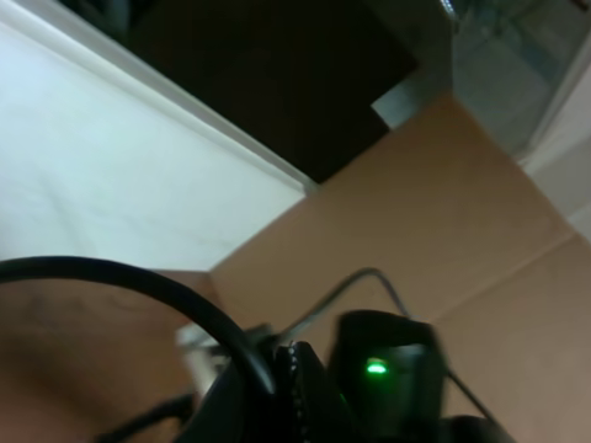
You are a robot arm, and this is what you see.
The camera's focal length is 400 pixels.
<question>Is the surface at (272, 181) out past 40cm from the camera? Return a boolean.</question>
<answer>True</answer>
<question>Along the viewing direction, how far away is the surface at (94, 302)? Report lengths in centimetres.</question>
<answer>Estimated at 69.6cm.</answer>
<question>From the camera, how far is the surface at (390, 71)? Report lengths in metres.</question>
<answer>0.976m from the camera.</answer>
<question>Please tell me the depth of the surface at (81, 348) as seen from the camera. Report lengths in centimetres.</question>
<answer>Somewhere near 61.6cm.</answer>
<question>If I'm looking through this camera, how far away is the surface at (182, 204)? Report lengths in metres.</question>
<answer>Its depth is about 0.703m.</answer>
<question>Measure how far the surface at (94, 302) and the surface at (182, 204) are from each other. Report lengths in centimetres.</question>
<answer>23.7cm or so.</answer>
